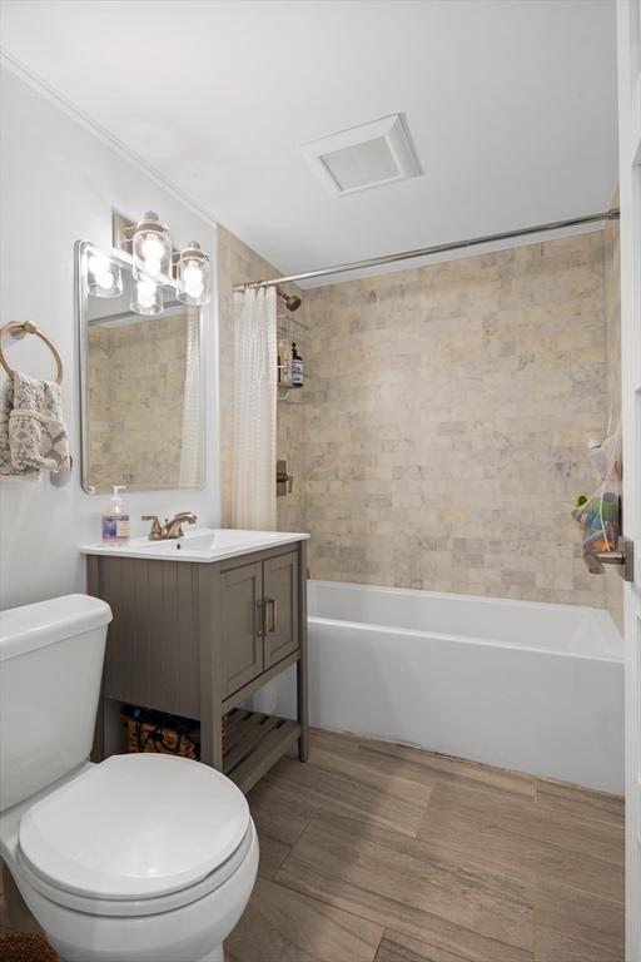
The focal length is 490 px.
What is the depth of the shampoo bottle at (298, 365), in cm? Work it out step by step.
Edges: (295, 343), (295, 387)
True size ≈ 26.9 cm
Apparent size = 387 − 343 = 44 px
Distance = focal length × true size ÷ apparent size = 490 × 26.9 ÷ 44 = 299.6 cm
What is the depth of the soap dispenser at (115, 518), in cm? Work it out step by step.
Edges: (115, 485), (115, 544)
True size ≈ 21.1 cm
Apparent size = 544 − 485 = 59 px
Distance = focal length × true size ÷ apparent size = 490 × 21.1 ÷ 59 = 175.2 cm
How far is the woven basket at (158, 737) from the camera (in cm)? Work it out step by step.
Edges: (126, 735), (199, 744)
True size ≈ 26.1 cm
Apparent size = √((199 − 126)² + (744 − 735)²) = 74 px
Distance = focal length × true size ÷ apparent size = 490 × 26.1 ÷ 74 = 172.8 cm
